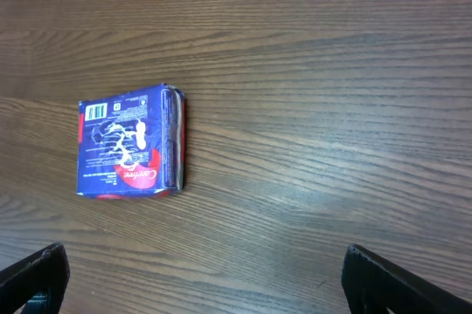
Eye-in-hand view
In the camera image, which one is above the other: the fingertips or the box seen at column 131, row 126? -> the box seen at column 131, row 126
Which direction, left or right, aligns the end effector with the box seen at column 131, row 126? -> left
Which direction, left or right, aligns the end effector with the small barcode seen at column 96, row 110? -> left
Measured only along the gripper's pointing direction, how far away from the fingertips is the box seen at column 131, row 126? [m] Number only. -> 0.225
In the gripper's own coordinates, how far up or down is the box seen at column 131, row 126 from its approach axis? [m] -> down 0.030
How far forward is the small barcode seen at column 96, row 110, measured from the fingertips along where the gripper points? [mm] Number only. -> 255
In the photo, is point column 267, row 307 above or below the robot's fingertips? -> below
